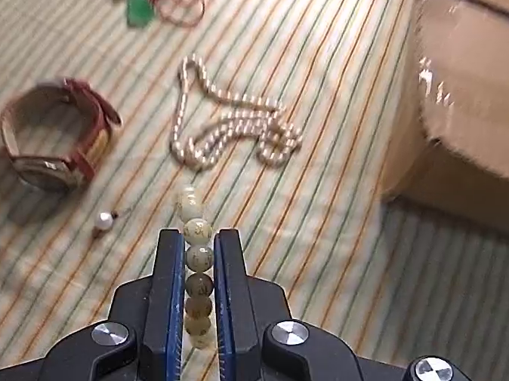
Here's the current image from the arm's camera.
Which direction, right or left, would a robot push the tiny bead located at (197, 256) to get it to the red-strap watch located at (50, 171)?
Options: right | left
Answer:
left
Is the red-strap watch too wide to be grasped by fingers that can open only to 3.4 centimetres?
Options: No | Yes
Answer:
Yes
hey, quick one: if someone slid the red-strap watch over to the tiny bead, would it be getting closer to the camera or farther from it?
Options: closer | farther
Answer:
closer
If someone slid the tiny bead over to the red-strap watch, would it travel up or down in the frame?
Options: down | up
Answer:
up
